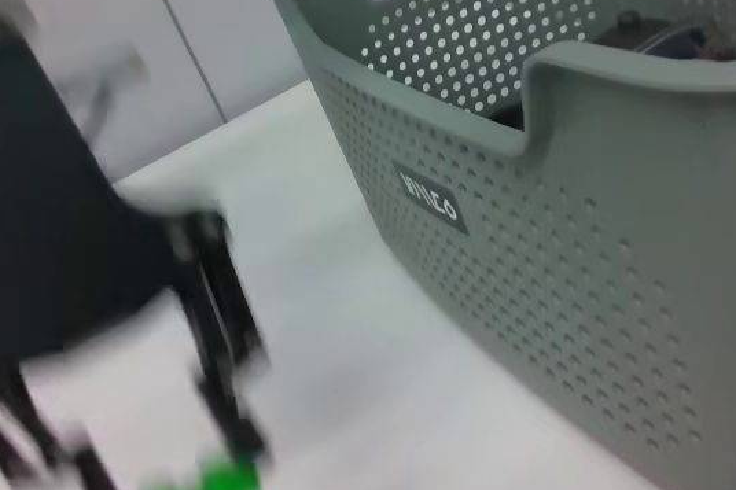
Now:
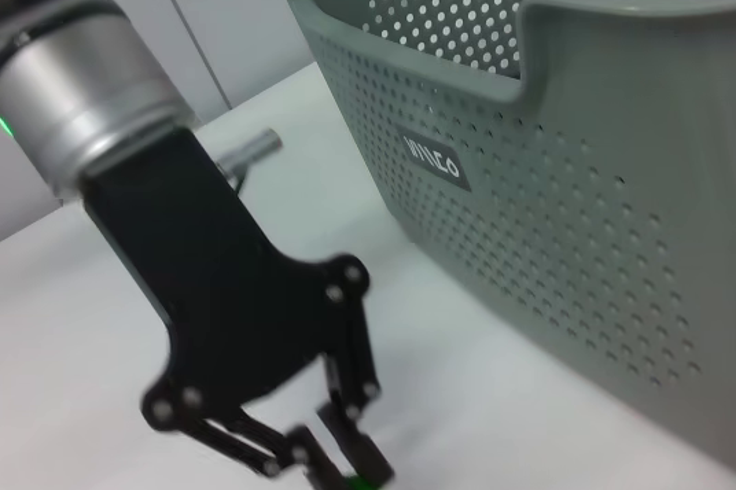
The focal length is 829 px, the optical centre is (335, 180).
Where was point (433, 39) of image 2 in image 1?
[433, 65]
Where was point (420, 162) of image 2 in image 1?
[417, 200]
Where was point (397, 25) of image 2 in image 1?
[397, 50]
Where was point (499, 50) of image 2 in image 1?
[499, 78]
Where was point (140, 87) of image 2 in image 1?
moved
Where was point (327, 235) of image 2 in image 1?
[319, 262]
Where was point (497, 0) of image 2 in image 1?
[499, 28]
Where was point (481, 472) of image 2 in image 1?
out of view
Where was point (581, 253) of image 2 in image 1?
[580, 309]
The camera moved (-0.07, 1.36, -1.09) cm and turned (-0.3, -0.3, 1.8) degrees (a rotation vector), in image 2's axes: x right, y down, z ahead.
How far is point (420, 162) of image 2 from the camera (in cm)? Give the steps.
Same point in image 1: (417, 200)
Lens distortion: small
Without the rotation = (417, 200) rotated by (0.3, 0.3, -1.8) degrees = (422, 193)
Disparity in y = 193 - 162 = 31 px
Pixels from centre = 193 - 180 = 13 px
Depth = (focal length × move down - pixels from centre × move ahead) / disparity = (829 × 1.36 - 13 × (-1.09)) / 31 = (1127.44 - (-14.17)) / 31 = 1141.61 / 31 = 36.8 cm
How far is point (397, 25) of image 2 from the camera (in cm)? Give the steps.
Same point in image 1: (397, 50)
Lens distortion: small
Without the rotation = (397, 50) rotated by (0.3, 0.3, -1.8) degrees = (397, 44)
Disparity in y = 44 - 25 = 19 px
Pixels from centre = 44 - 180 = -136 px
Depth = (focal length × move down - pixels from centre × move ahead) / disparity = (829 × 1.36 - (-136) × (-1.09)) / 19 = (1127.44 - 148.24) / 19 = 979.2 / 19 = 51.5 cm
